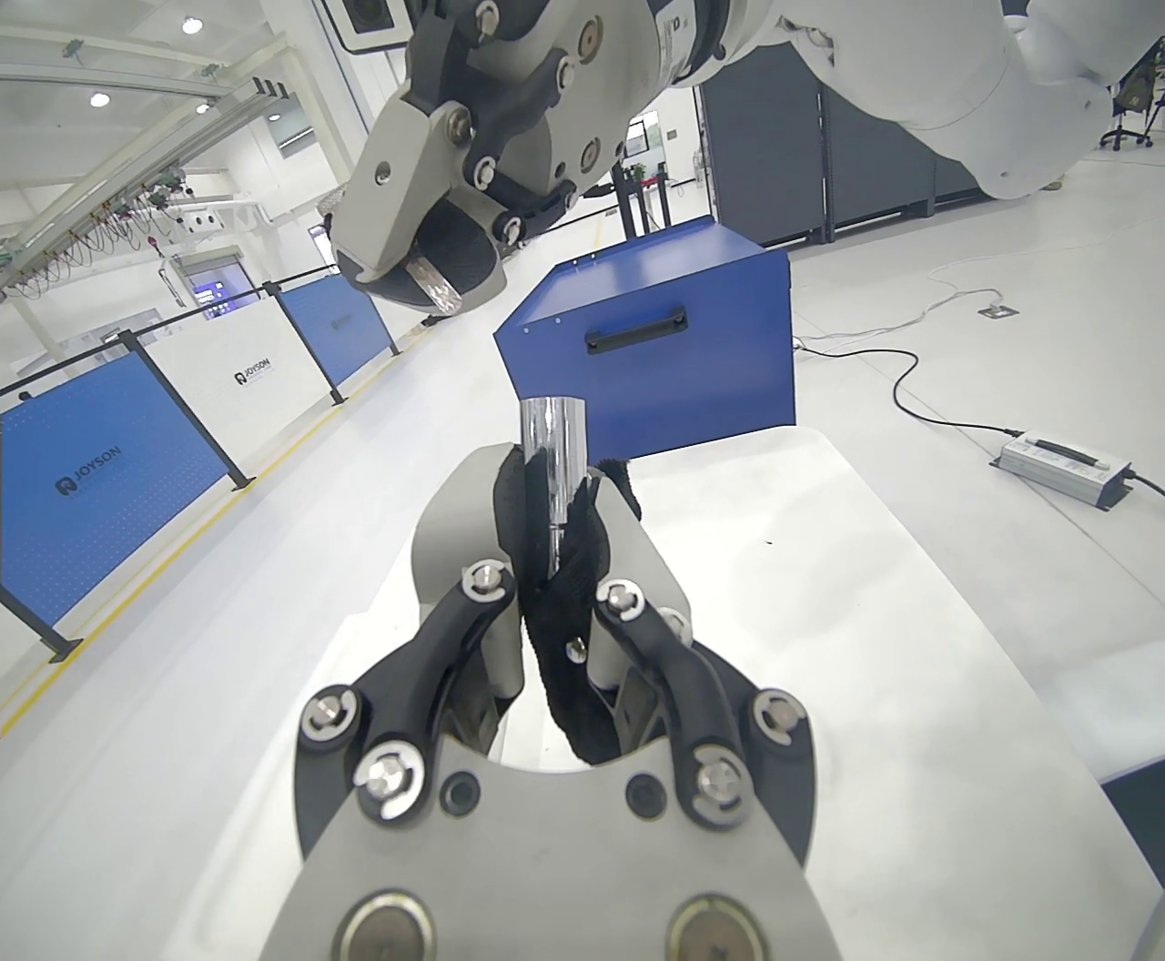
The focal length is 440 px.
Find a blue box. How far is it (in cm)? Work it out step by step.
Location: (655, 356)
Edges: (507, 371), (791, 311)
Apparent size = √((791 − 507)² + (371 − 311)²) = 290 px
True size ≈ 40.4 cm
Depth = focal length × true size / apparent size = 440 × 40.4 / 290 = 61.3 cm
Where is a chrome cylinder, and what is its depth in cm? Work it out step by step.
Location: (551, 444)
Edges: (551, 396), (559, 540)
Apparent size = √((559 − 551)² + (540 − 396)²) = 144 px
True size ≈ 4.1 cm
Depth = focal length × true size / apparent size = 440 × 4.1 / 144 = 12.5 cm
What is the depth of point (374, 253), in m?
0.126
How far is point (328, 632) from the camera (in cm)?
150.0
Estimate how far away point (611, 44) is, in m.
0.127
